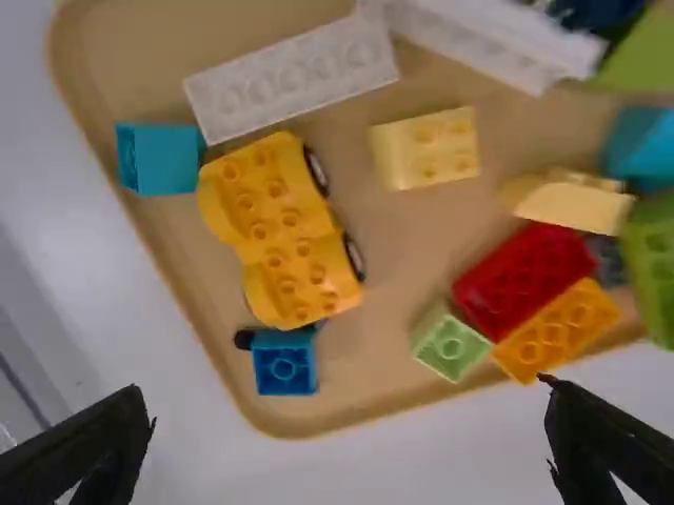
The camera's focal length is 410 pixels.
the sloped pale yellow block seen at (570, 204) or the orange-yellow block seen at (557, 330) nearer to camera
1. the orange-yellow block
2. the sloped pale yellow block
2. the sloped pale yellow block

